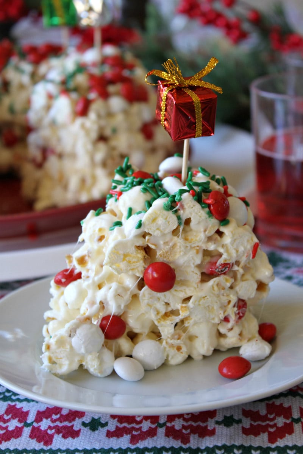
Quick check: how far is the wooden skewer at (185, 160) from the white popcorn cake at (159, 276) (millimetres)?
Answer: Straight line: 53 millimetres.
Depth of the red gift box ornament at (185, 101) from the viewer (millimetres)?
Answer: Roughly 365 millimetres.
How far should the jaws open to grab the white candy-coated chocolate at (149, 354) (millimetres)?
Answer: That'd be about 14 millimetres.
Please report the distance between the lens and the wooden skewer at (185, 160). (in millimetres)
Answer: Looks like 383 millimetres.
To pick up the red gift box ornament at (185, 101), how wide is it across (millimetres)?
Answer: Best guess: 28 millimetres.
gripper aperture needed for the wooden skewer at (185, 160) (millimetres)?
Answer: Approximately 2 millimetres.
Not the length, the width: how wide is the white popcorn cake at (159, 276) (millimetres)?
Answer: 90 millimetres
